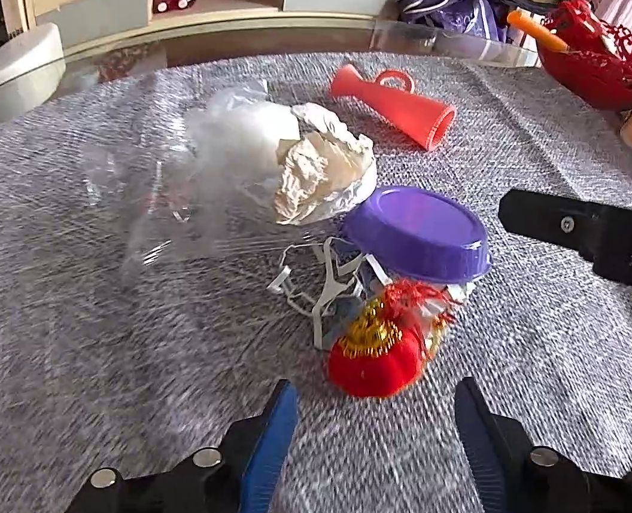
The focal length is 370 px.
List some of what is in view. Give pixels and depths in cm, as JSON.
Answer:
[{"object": "upturned purple bowl", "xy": [418, 235], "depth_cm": 15.6}]

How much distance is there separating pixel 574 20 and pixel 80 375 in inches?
24.80

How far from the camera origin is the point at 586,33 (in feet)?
1.109

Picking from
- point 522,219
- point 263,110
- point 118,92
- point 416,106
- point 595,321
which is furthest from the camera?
point 118,92

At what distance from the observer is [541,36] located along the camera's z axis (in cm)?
34.4

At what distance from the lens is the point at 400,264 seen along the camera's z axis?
0.154m

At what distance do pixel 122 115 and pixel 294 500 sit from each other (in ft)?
0.895

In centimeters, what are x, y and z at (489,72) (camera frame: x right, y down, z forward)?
(19.0, -22.3, 36.0)

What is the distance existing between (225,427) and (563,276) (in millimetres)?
214

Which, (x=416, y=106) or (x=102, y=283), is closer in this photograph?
(x=102, y=283)

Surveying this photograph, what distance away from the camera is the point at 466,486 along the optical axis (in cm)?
12.5

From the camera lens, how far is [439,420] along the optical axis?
0.467 feet

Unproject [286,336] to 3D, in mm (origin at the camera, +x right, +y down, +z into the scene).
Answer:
(-13, 35, 159)

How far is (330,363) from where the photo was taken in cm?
13.6

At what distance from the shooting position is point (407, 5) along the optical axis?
47.58 inches

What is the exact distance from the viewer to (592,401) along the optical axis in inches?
5.88

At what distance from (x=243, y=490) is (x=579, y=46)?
1.884 ft

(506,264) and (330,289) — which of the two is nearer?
(330,289)
